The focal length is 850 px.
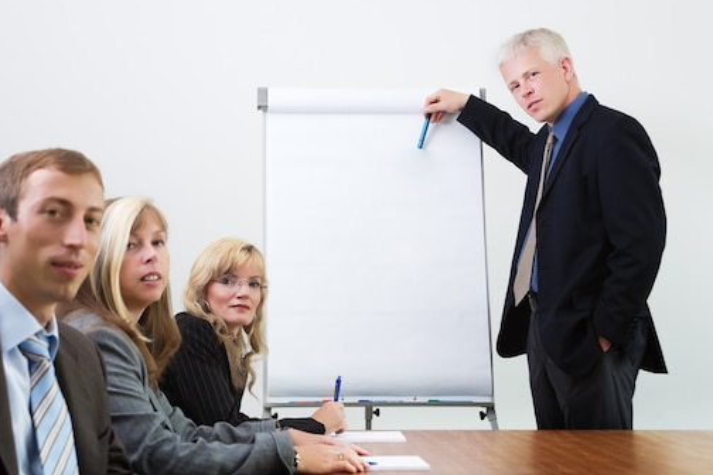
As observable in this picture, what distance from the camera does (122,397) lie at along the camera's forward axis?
4.98 ft

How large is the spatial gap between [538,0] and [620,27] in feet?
1.23

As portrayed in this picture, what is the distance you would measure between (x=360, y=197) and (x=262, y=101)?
0.50 metres

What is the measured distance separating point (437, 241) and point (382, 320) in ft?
1.14

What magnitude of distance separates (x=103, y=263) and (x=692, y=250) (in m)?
2.80

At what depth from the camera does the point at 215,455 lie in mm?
1517

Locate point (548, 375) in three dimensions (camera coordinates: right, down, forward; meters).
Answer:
(0.56, 0.41, 2.52)

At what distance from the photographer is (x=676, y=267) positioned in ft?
12.0

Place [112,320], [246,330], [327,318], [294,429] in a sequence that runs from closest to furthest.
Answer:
[112,320] < [294,429] < [246,330] < [327,318]

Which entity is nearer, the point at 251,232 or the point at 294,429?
the point at 294,429

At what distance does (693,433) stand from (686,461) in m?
0.52

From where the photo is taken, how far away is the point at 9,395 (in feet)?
3.57

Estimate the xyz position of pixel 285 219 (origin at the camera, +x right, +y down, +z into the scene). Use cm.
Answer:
(-25, -6, 301)

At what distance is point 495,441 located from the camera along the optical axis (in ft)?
6.34

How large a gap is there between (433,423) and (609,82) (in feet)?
5.42

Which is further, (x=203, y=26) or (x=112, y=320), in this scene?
(x=203, y=26)

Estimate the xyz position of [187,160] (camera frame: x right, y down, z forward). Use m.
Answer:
(-0.72, -0.33, 3.57)

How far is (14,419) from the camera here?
1.09m

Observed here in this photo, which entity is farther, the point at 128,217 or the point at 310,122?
the point at 310,122

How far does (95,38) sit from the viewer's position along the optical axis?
11.8 ft

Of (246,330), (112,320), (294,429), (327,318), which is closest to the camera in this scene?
(112,320)

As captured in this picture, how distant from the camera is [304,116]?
121 inches

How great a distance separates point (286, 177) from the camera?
9.97 ft
